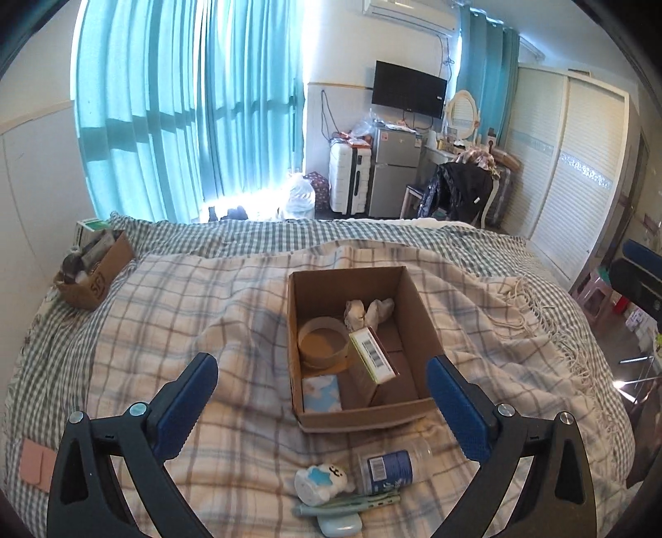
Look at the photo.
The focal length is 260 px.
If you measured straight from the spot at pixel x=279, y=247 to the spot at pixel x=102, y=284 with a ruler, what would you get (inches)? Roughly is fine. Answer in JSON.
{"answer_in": 18}
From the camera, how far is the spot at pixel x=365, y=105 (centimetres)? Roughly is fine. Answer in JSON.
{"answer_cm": 184}
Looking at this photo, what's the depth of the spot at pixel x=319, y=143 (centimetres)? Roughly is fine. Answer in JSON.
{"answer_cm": 208}
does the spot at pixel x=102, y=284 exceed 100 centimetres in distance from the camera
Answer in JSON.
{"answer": false}
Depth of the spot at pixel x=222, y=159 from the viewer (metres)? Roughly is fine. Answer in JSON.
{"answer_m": 2.07}
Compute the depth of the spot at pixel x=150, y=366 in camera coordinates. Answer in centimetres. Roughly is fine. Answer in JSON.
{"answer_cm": 30}
